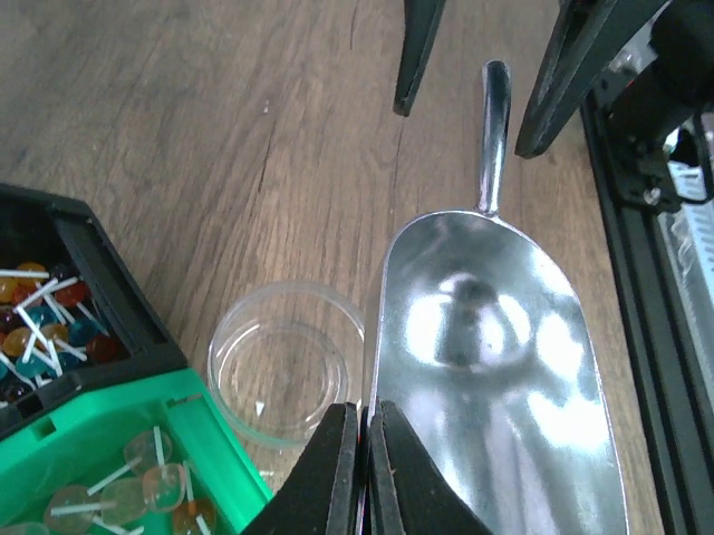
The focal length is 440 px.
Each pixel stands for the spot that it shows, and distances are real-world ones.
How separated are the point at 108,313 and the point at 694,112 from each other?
48.0 centimetres

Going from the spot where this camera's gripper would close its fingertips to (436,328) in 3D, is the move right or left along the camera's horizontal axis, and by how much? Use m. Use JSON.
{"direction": "right", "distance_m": 0.022}

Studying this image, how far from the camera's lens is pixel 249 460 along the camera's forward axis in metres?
0.212

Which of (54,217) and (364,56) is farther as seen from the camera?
(364,56)

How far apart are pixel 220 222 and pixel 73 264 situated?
0.301ft

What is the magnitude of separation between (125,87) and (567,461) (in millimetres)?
376

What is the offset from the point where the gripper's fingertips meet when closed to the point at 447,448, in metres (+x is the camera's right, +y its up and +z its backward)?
(0.023, -0.013, -0.022)

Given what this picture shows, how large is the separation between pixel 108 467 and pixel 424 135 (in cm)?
33.2

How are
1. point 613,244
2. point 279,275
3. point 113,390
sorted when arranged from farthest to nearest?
point 613,244 → point 279,275 → point 113,390

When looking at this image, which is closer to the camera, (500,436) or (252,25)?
(500,436)

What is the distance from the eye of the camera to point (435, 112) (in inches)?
15.86

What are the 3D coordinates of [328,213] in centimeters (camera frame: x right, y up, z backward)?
(-2.5, 4.3, -32.7)

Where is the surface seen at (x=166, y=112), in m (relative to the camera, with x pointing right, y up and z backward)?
(-0.149, 0.122, -0.333)

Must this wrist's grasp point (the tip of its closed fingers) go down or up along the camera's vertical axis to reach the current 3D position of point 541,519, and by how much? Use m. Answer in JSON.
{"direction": "down", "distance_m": 0.027}

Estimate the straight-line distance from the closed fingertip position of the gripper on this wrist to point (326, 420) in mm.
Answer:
15

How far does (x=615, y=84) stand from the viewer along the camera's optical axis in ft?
1.551

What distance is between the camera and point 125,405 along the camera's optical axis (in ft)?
0.593

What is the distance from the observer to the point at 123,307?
0.734 ft

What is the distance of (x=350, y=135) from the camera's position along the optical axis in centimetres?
36.6

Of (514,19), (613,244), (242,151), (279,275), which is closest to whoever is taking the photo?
(279,275)

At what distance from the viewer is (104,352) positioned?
234 mm

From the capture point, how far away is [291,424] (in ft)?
0.843

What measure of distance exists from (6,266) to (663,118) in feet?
1.701

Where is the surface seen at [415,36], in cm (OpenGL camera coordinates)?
(1.5, 6.7, -12.3)

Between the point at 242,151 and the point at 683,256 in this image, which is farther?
the point at 683,256

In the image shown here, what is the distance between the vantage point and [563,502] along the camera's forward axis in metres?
0.108

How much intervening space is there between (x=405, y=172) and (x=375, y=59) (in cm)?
13.3
